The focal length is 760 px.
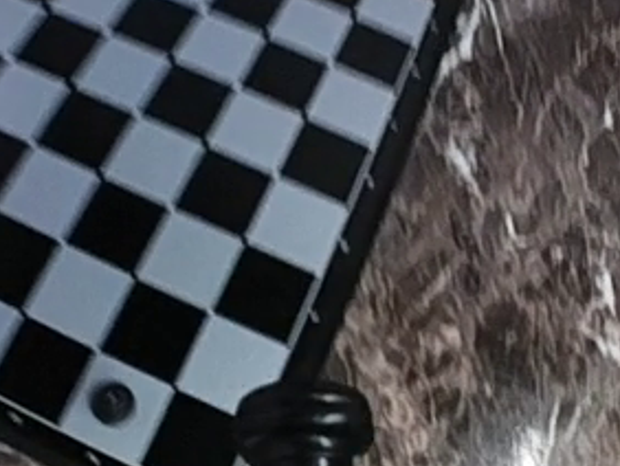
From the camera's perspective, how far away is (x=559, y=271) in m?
0.331

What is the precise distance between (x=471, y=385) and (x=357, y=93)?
0.442ft

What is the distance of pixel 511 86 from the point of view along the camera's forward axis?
1.205 feet

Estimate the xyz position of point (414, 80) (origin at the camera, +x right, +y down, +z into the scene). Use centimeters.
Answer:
(4.8, -6.9, 33.7)

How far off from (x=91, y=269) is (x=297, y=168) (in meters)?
0.093

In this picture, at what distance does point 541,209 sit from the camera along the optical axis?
0.342 m

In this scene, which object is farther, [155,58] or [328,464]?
[155,58]

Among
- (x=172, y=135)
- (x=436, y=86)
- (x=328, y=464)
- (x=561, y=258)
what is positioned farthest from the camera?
(x=436, y=86)

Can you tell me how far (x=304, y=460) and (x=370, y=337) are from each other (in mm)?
212

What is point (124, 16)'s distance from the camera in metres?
0.322

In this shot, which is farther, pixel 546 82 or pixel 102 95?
pixel 546 82

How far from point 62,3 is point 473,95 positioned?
0.201 metres

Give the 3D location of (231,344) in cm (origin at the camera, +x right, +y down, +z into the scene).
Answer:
(-2.9, 4.1, 27.6)

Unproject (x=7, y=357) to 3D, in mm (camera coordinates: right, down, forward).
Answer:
(-110, 46, 258)

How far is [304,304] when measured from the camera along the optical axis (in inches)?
11.29

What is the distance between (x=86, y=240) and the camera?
280mm

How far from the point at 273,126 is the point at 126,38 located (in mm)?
77

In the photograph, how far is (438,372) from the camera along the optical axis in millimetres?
303

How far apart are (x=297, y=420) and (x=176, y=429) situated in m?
0.178

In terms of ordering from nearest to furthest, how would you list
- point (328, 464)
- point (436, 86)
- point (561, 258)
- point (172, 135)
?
point (328, 464) → point (172, 135) → point (561, 258) → point (436, 86)

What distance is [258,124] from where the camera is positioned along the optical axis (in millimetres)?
312

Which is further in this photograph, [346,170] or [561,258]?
[561,258]

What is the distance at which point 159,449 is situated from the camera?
25.7 centimetres
